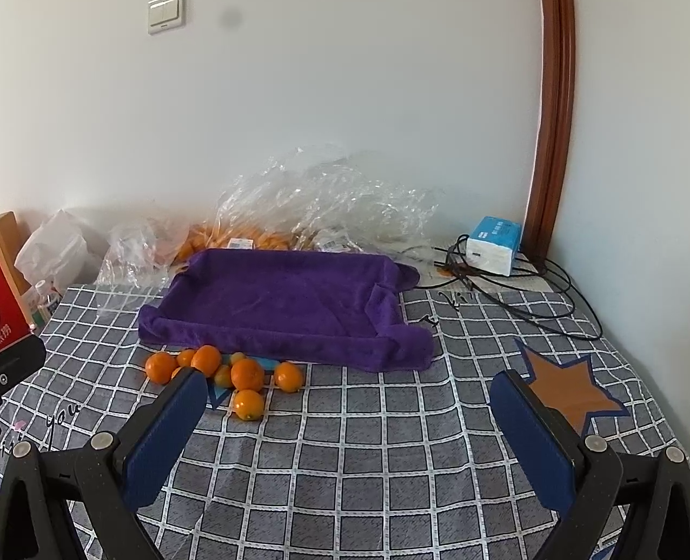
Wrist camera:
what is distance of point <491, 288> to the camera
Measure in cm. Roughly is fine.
Approximately 53 centimeters.
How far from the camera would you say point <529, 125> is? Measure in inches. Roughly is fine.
Somewhere near 23 inches.
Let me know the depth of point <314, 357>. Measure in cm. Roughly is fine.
Approximately 40 centimeters.
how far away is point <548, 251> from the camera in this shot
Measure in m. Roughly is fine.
The depth is 0.67 meters.
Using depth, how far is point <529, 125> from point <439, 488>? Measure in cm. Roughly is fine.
Roughly 69 centimeters in a straight line.
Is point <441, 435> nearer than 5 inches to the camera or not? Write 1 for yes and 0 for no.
0
